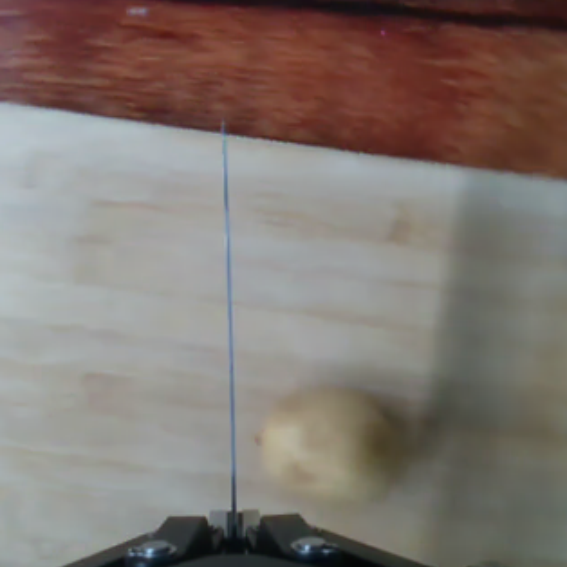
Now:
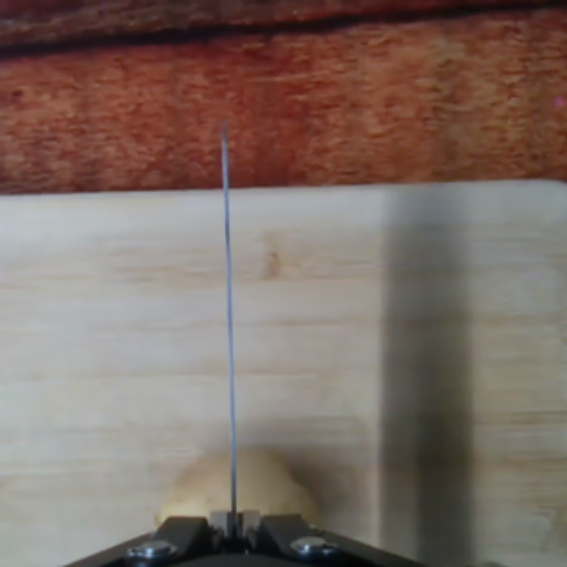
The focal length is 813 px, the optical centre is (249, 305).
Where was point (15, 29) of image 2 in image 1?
out of view
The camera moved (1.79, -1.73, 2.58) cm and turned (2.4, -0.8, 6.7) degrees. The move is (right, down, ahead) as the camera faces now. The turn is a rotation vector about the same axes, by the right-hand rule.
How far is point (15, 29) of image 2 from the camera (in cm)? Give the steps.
Match in image 1: out of view, so can't triangulate
Estimated depth ≈ 35.9 cm
